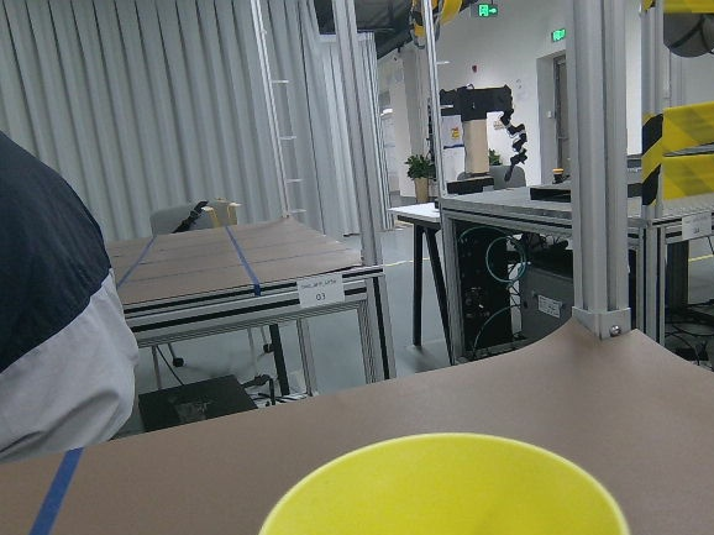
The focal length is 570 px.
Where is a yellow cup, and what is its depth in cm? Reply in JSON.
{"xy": [426, 513], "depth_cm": 16.6}
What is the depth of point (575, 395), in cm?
37.6
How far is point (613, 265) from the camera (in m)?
0.45
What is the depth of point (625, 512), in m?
0.26
